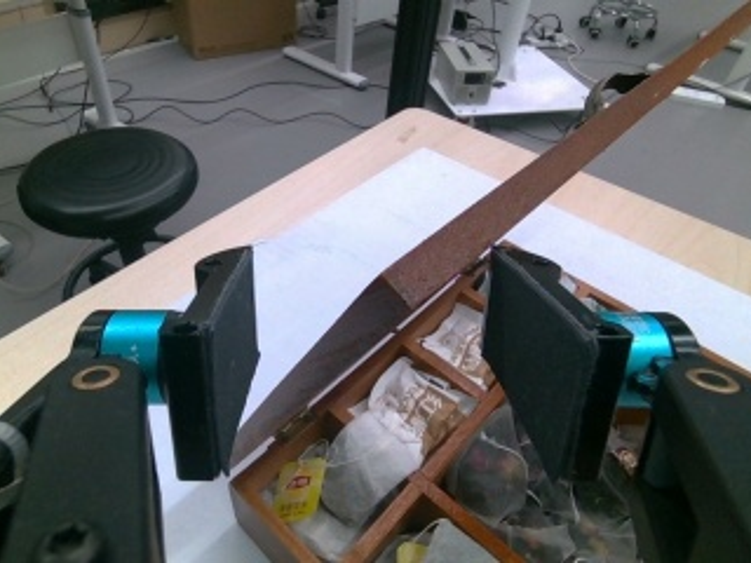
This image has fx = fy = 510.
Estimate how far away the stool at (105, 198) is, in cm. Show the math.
Actual size: about 28.4 cm
Edge pixels: (47, 228), (192, 156)
Apparent size = sqrt((192 - 47)^2 + (228 - 156)^2) = 162 px
Depth = focal length * actual size / apparent size = 510 * 28.4 / 162 = 89.4 cm
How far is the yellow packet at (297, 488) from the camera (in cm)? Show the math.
Actual size: about 2.3 cm
Edge pixels: (277, 484), (321, 493)
Apparent size = sqrt((321 - 277)^2 + (493 - 484)^2) = 45 px
Depth = focal length * actual size / apparent size = 510 * 2.3 / 45 = 26.1 cm
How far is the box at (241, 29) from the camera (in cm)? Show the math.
Actual size: about 53.8 cm
Edge pixels: (179, 29), (294, 29)
Apparent size = 294 - 179 = 115 px
Depth = focal length * actual size / apparent size = 510 * 53.8 / 115 = 238.6 cm
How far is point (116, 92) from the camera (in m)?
2.082
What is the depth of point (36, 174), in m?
0.904
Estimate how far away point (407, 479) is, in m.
0.245
